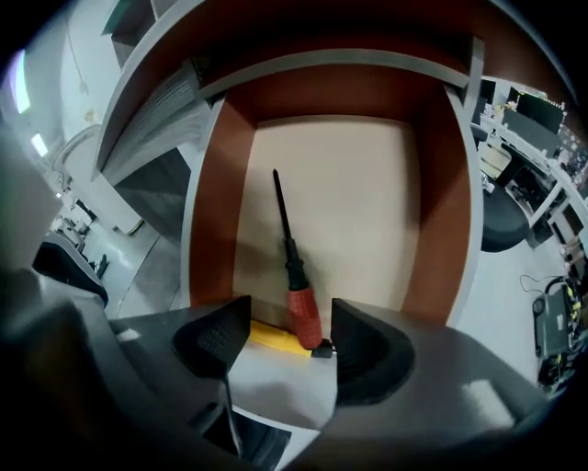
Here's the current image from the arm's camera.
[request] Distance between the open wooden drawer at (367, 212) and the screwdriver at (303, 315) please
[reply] About 10.3 cm.
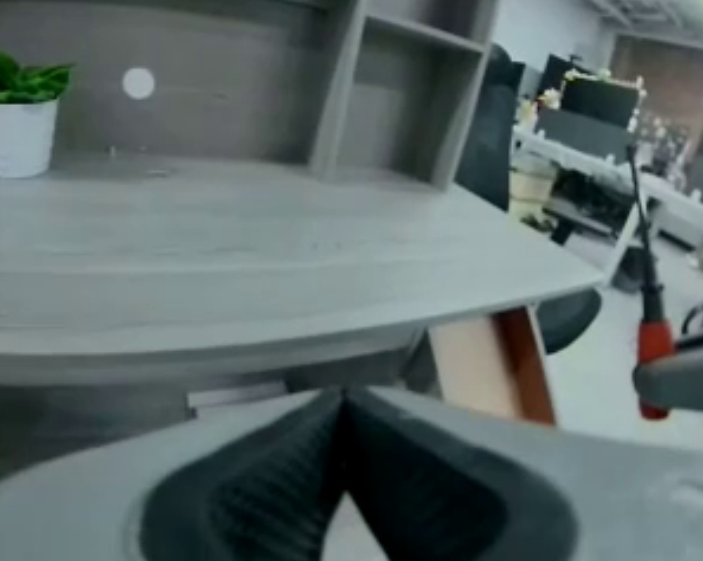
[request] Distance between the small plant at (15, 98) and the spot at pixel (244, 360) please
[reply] About 40.2 cm.
